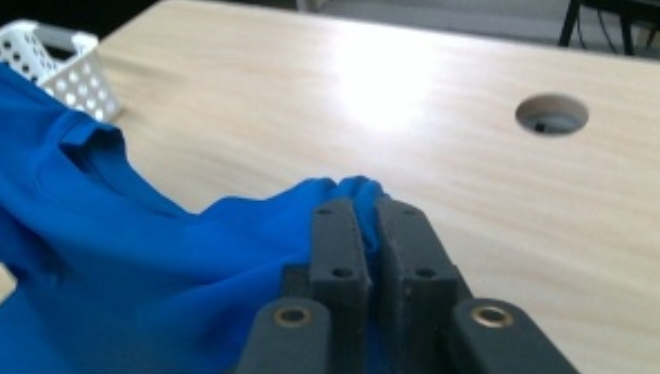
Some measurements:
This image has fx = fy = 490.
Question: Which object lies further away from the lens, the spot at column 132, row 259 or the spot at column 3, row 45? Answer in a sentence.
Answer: My answer is the spot at column 3, row 45.

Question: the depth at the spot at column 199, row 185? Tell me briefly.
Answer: Somewhere near 387 millimetres.

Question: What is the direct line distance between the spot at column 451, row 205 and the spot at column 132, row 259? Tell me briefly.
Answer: Straight line: 209 millimetres.

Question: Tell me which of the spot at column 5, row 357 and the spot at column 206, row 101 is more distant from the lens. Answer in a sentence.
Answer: I think the spot at column 206, row 101.

